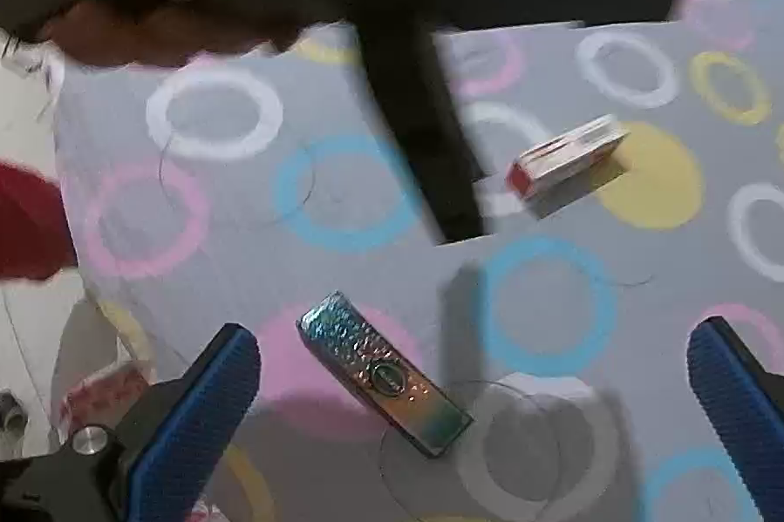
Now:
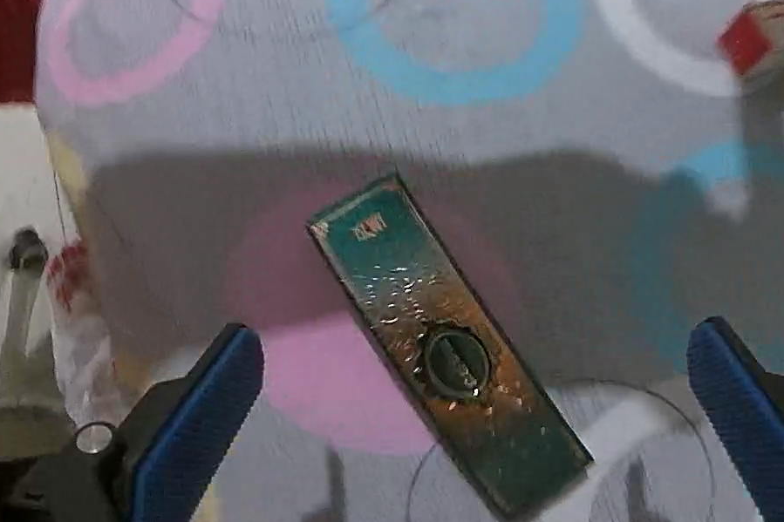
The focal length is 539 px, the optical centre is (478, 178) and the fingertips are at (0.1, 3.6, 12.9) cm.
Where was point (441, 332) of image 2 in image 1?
[377, 365]
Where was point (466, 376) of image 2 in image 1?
[394, 385]
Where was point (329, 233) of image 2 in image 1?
[308, 326]
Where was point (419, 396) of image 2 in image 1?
[373, 399]
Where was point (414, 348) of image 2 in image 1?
[365, 375]
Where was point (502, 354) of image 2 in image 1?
[410, 372]
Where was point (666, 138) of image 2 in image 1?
[482, 244]
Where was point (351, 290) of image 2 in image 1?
[324, 353]
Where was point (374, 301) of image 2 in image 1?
[338, 356]
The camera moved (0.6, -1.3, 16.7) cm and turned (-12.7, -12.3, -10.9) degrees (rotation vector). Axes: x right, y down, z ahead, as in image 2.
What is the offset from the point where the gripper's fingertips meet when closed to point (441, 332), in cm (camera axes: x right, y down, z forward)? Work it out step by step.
In image 1: (377, 365)
Lens distortion: too large to triangulate
Estimated depth ≈ 15.8 cm
Right of the camera = (x − centre x) × depth / focal length = (441 − 478) × 15.8 / 539 = -1.1 cm
Down from the camera = (y − centre y) × depth / focal length = (332 − 178) × 15.8 / 539 = 4.5 cm
Offset = (right, down, depth) − fingertips = (-1.1, 4.5, 15.8) − (0.1, 3.6, 12.9) = (-1.2, 0.9, 2.9) cm
Is that point where the fingertips would close? no
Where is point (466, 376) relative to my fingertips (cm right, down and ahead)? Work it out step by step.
In image 1: (394, 385)
Lens distortion: too large to triangulate
Estimated depth ≈ 15.6 cm
Right of the camera ≈ -0.4 cm
Down from the camera ≈ 6.0 cm
Offset = (right, down, depth) − fingertips = (-0.4, 6.0, 15.6) − (0.1, 3.6, 12.9) = (-0.5, 2.4, 2.7) cm
Is that point where the fingertips would close? no
